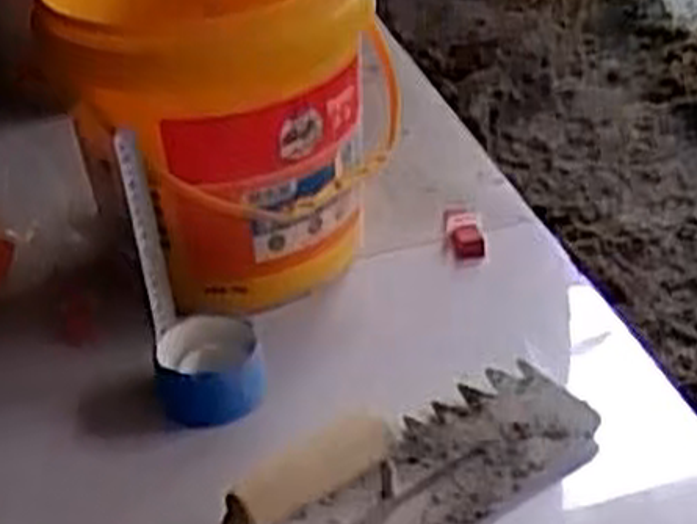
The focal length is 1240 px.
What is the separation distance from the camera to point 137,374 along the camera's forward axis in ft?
2.82

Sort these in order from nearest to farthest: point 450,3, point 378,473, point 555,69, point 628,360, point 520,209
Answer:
point 378,473
point 628,360
point 520,209
point 555,69
point 450,3

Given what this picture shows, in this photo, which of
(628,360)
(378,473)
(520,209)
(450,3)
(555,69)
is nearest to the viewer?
(378,473)

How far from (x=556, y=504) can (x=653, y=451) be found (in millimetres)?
84

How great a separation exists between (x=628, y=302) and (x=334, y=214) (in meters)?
0.23

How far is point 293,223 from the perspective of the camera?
916mm

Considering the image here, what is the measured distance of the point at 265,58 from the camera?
0.82 metres

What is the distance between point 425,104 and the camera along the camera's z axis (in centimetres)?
122.1

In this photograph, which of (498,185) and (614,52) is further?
(614,52)

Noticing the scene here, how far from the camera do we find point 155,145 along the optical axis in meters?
0.85

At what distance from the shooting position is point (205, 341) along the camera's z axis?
0.86 meters

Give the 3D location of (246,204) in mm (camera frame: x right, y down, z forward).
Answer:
(-73, -41, 888)

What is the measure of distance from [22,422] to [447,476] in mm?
301

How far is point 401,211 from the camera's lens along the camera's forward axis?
112.4cm

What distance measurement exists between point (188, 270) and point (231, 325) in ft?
0.25

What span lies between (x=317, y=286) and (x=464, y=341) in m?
0.12

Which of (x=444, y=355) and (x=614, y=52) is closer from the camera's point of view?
(x=444, y=355)

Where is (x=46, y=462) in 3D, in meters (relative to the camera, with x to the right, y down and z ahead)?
(-0.206, 0.136, 0.831)

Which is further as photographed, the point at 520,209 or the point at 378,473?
the point at 520,209

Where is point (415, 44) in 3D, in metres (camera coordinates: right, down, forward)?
(0.076, -0.248, 1.432)

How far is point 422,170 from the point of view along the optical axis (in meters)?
1.13

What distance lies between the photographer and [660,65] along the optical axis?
4.746 feet

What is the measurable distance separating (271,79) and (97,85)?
123 millimetres
